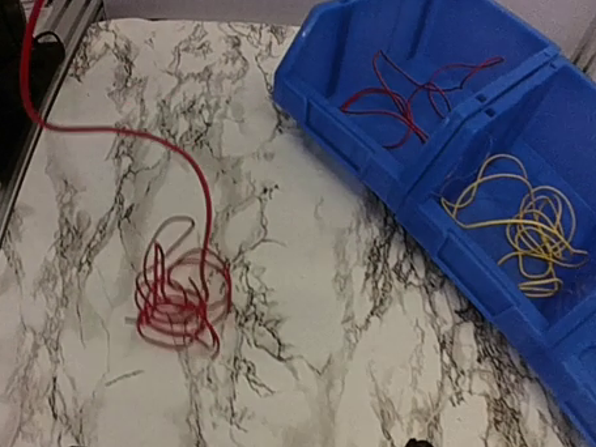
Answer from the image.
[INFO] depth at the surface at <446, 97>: 46cm
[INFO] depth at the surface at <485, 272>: 30cm
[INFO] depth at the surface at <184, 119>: 40cm
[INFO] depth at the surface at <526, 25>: 38cm
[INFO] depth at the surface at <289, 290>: 33cm
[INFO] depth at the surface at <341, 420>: 28cm
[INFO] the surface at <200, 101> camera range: 42cm
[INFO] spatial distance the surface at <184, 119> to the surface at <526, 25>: 35cm
